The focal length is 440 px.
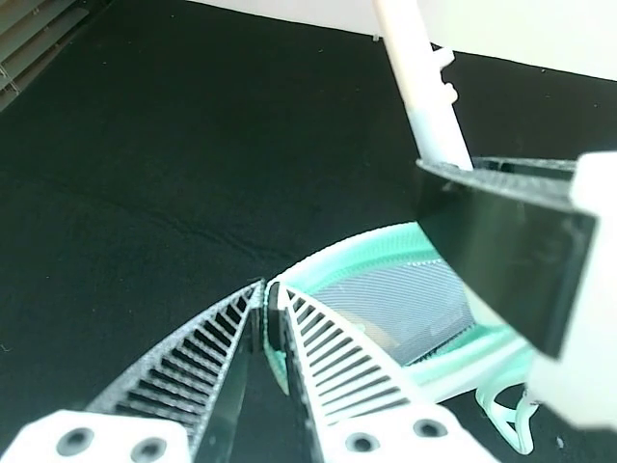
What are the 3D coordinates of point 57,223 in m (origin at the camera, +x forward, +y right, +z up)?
(0.425, -0.232, 0.002)

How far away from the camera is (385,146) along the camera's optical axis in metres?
0.463

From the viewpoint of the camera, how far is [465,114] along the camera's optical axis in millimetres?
481

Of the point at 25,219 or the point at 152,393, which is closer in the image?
the point at 152,393

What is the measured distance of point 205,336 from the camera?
106mm

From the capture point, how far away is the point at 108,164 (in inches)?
17.90

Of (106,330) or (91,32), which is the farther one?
(91,32)

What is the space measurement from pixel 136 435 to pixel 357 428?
0.035 m

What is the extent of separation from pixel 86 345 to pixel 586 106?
0.562m

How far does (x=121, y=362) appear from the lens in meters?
0.372

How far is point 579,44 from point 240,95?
38.2cm

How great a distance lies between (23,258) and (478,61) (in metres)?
0.522

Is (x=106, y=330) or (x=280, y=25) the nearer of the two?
(x=106, y=330)

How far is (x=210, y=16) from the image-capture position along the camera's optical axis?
55.1 centimetres

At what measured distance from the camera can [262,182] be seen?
44.5cm

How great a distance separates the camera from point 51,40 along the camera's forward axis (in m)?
0.540

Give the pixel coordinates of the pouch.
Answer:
(334, 253)

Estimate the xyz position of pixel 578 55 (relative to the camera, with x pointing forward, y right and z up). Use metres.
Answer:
(0.495, 0.317, 0.192)
